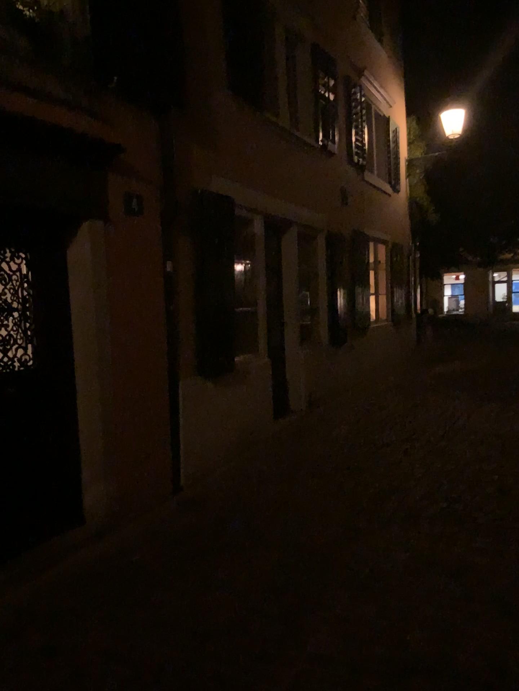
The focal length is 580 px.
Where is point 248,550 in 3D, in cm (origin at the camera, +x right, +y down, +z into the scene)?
(-6, 126, 343)

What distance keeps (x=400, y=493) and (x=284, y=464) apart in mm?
1104

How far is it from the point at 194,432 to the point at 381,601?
227 centimetres

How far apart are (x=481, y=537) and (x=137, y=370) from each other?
8.06 feet

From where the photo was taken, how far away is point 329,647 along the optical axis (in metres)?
2.49

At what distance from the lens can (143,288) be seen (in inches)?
163

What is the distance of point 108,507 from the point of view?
12.5 feet

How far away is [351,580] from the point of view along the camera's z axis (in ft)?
9.93

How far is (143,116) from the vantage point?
415cm

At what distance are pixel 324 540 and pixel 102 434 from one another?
155 cm

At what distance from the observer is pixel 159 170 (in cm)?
429

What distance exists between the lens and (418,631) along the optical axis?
8.36 ft

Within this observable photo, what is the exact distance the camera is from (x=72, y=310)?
368cm

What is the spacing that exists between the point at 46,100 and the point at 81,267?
99 centimetres

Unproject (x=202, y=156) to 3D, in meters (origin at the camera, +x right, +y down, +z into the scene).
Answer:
(-0.47, -1.52, 4.83)

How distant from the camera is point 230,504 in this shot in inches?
162

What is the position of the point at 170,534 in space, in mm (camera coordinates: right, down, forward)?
(-561, 1253, 3676)
